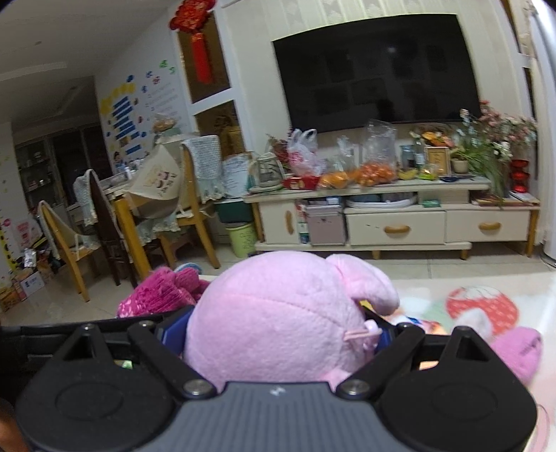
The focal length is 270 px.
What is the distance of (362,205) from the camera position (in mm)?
1247

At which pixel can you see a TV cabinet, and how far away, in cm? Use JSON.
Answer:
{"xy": [397, 225], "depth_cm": 116.5}

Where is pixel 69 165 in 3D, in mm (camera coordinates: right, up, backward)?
(-3114, 983, -2999)

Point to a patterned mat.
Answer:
(482,303)

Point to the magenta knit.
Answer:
(161, 293)

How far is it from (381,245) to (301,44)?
1.181 m

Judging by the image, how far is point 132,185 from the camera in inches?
50.64

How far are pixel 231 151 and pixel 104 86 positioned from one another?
5.752 ft

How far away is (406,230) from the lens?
1.144m

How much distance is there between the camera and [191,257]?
1.793m

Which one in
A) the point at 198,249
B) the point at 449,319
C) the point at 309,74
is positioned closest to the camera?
the point at 449,319

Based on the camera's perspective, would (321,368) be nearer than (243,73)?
Yes

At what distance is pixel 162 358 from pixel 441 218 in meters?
1.279

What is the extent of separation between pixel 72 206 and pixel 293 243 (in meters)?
1.714

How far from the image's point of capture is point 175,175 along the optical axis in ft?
4.579

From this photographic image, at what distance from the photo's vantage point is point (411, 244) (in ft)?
3.812

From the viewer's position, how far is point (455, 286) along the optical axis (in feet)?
1.261

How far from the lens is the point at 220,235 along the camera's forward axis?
1.899 metres

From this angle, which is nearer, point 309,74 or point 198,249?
point 309,74

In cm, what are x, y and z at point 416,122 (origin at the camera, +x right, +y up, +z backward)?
(71.3, 55.3, -117.0)
